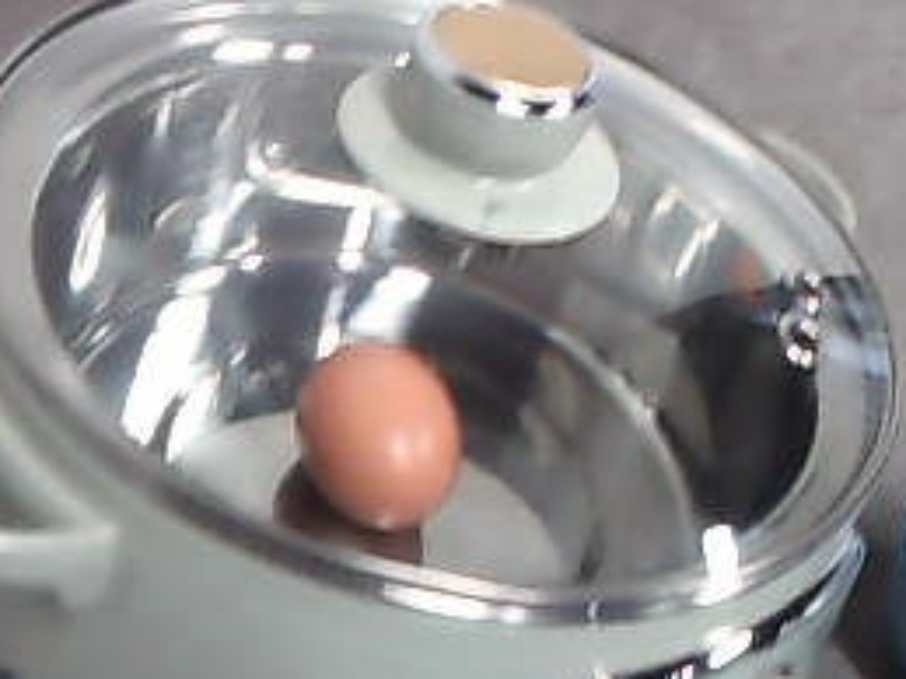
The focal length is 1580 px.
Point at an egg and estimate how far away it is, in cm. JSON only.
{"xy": [379, 432], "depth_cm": 42.3}
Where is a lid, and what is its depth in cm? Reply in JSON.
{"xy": [232, 176], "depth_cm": 45.3}
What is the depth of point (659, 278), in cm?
49.2
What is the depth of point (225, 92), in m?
0.44
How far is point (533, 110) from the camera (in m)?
0.36
